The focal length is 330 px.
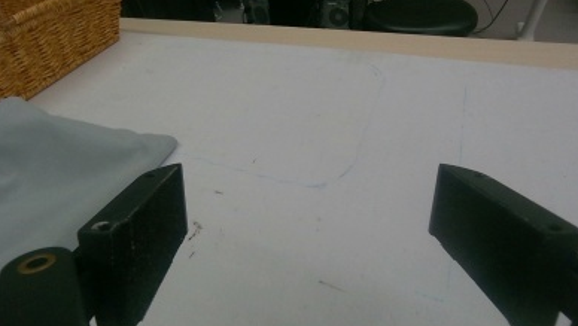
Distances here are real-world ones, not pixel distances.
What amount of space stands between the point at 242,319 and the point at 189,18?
6.988ft

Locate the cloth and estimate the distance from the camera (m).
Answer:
[30,170], 0.250 m

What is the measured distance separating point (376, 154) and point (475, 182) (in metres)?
0.167

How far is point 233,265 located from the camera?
0.654 ft

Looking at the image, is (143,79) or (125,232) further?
(143,79)

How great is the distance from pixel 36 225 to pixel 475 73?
39.8 cm

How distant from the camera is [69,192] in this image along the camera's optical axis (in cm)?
26.0

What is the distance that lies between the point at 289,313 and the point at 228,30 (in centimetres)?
41.1

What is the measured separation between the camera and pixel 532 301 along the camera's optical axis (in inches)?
2.74

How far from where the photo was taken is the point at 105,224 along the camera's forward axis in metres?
0.060

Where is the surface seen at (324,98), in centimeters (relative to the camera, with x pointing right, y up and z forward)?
(3.3, 6.1, 30.9)

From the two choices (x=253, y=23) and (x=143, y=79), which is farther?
(x=253, y=23)

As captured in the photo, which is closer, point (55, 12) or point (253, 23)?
point (55, 12)

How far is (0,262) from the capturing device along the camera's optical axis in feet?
0.714

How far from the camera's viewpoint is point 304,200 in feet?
0.750

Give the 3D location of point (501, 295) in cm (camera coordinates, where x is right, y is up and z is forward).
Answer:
(4.9, -3.1, 7.6)

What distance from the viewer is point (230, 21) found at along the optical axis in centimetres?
206.8

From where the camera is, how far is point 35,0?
51.5 cm
